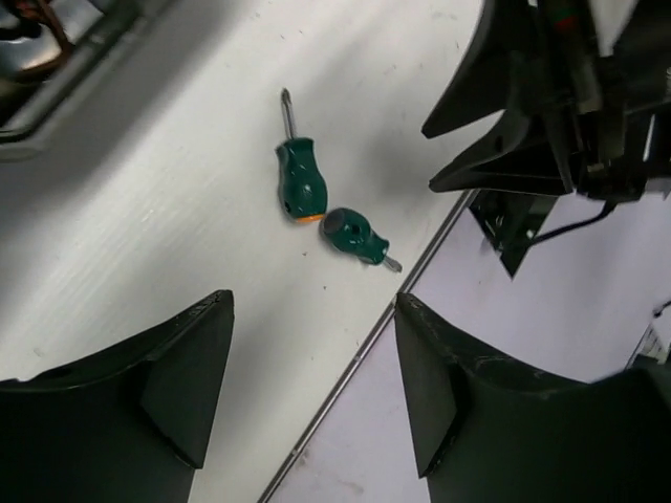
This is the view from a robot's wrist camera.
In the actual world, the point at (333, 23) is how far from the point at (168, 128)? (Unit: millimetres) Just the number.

160

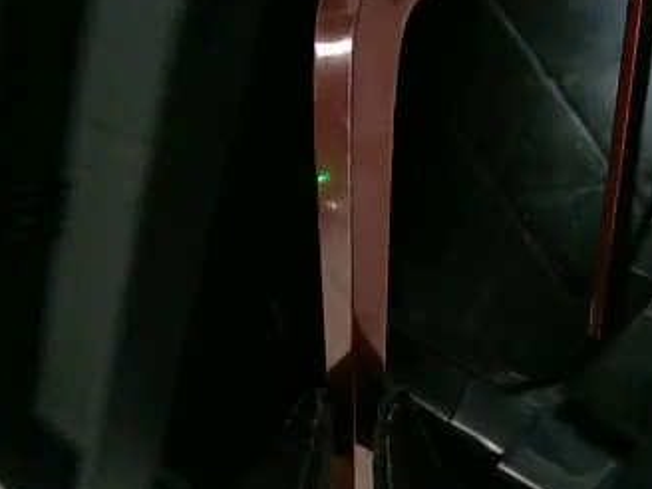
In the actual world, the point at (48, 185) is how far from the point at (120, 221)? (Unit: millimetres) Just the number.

38

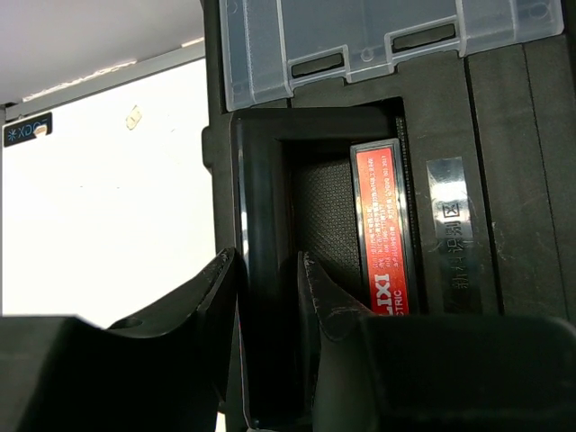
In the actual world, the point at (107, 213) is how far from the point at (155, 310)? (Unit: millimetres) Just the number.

440

